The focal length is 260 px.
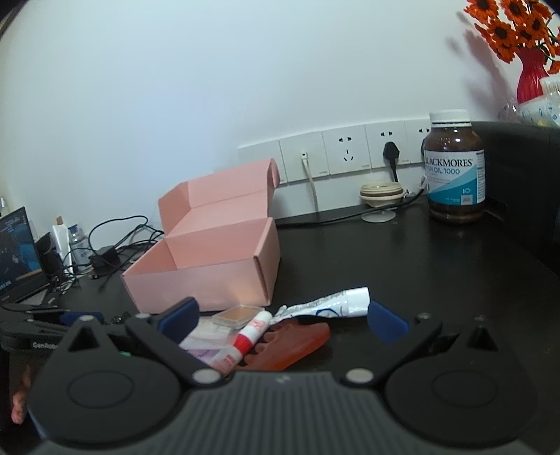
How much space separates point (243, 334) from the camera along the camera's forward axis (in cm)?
20.1

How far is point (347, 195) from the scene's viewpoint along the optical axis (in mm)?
510

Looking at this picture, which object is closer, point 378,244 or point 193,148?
point 378,244

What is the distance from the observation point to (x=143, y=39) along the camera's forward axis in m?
0.43

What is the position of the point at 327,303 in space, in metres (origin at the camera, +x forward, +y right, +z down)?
(0.208, 0.038, 0.055)

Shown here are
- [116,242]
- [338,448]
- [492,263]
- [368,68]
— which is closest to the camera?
[338,448]

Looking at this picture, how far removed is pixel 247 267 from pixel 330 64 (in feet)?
1.42

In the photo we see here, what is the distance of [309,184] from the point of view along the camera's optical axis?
0.51 m

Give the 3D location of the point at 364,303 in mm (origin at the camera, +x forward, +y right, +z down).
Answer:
(200, 68, 54)

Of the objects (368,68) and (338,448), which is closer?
(338,448)

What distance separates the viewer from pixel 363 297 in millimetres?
203

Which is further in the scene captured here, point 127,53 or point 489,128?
point 127,53

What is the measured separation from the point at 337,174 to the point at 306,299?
317 millimetres

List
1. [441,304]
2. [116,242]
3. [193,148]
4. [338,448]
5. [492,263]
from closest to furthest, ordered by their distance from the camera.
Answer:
[338,448] → [441,304] → [492,263] → [193,148] → [116,242]

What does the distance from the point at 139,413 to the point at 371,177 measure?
524 millimetres

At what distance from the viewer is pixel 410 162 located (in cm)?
46.3

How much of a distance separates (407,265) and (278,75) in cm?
42.3

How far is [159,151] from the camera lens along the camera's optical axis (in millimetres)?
529

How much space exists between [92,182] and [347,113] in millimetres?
683

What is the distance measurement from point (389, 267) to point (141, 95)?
62.6 cm

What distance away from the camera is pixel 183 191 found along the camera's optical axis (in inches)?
17.56

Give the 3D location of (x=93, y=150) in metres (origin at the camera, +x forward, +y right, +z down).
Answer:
(0.544, -0.514, -0.241)

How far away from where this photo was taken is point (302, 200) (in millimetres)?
525
